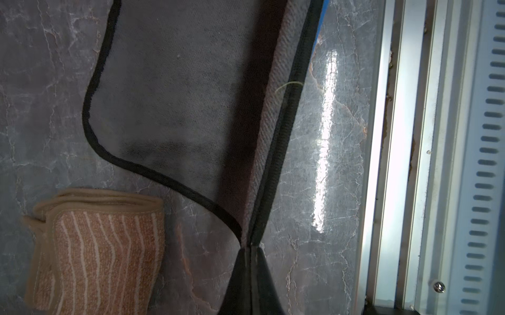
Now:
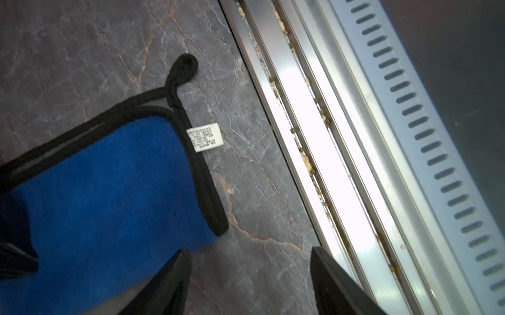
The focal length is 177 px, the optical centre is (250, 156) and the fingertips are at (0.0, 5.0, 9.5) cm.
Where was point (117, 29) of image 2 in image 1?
out of view
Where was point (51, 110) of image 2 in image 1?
out of view
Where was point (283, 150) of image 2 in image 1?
[379, 32]
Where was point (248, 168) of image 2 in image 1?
[343, 30]
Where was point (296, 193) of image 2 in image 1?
[370, 71]
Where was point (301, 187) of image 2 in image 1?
[377, 70]
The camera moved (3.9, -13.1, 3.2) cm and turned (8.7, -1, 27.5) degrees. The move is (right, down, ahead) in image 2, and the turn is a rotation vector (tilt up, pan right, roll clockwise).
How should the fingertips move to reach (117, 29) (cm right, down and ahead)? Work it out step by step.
Match in image 1: out of view, so can't triangulate
Estimated depth ≈ 18.3 cm
Right of the camera ≈ -13.8 cm
Down from the camera ≈ -12.3 cm
From the fingertips = (right, down, depth) - fingertips = (-13.8, -12.3, 18.3) - (0.0, 5.0, 9.5) = (-13.8, -17.3, 8.8) cm
Between the fingers? no
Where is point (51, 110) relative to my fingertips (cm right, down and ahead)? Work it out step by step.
Match in image 1: out of view, so can't triangulate
Estimated depth ≈ 18.1 cm
Right of the camera ≈ -20.5 cm
Down from the camera ≈ -4.4 cm
From the fingertips = (right, down, depth) - fingertips = (-20.5, -4.4, 18.1) - (0.0, 5.0, 9.5) = (-20.5, -9.4, 8.6) cm
Between the fingers? no
